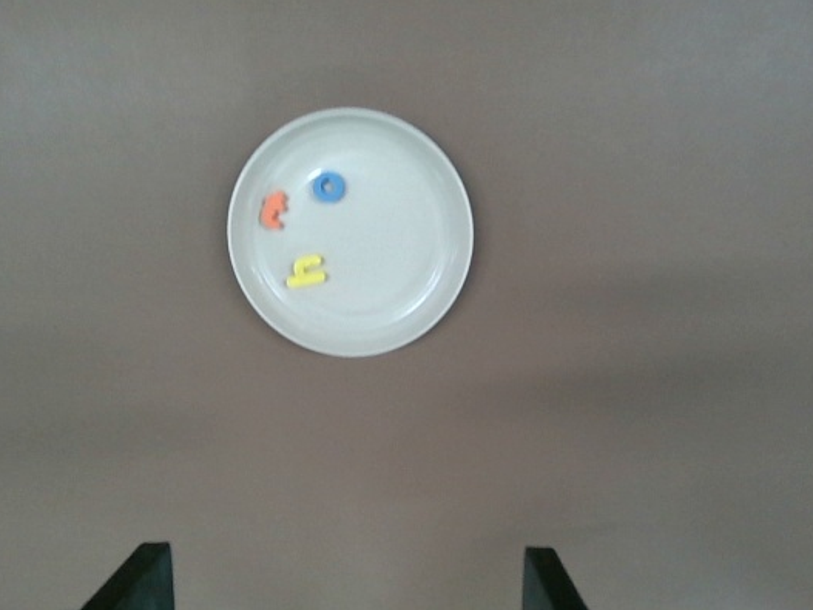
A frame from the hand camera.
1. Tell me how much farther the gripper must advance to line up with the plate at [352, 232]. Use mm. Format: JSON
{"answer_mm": 353}
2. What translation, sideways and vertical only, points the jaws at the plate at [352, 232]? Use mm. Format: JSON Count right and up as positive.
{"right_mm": -20, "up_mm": 112}
